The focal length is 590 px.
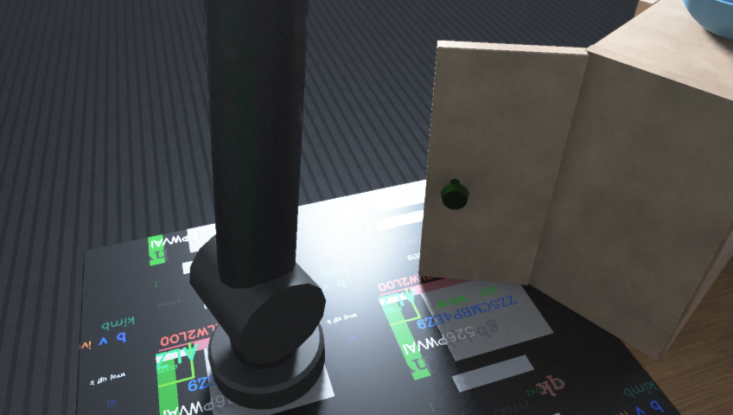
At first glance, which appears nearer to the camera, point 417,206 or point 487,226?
point 487,226

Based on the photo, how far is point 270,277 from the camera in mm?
485

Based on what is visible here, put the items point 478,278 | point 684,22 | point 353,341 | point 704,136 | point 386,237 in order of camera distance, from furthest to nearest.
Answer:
1. point 386,237
2. point 478,278
3. point 353,341
4. point 684,22
5. point 704,136

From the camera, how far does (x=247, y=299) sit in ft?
1.577

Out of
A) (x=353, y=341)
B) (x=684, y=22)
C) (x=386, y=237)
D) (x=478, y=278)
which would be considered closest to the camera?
(x=684, y=22)

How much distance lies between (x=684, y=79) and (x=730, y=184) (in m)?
0.091

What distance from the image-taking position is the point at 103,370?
59.6 centimetres

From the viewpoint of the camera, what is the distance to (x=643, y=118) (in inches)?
19.22

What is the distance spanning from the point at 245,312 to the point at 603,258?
0.353 m

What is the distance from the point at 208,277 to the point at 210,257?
1.8 centimetres

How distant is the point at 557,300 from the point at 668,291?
132mm

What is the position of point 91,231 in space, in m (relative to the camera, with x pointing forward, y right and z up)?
(1.698, -0.792, -0.068)

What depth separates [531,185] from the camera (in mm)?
584

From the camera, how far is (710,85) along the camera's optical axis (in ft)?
1.479

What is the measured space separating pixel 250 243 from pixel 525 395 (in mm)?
312

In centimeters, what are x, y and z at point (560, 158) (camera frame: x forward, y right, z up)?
(55.9, 18.4, 4.6)

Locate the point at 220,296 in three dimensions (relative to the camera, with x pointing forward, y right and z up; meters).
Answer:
(0.499, -0.123, -0.075)

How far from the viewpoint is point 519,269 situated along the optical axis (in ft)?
2.170

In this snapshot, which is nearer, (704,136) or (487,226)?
(704,136)

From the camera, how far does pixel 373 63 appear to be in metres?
2.470

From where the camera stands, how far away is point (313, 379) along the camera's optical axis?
0.571 metres

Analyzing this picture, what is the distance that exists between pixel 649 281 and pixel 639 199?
89mm

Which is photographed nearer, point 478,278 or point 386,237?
point 478,278
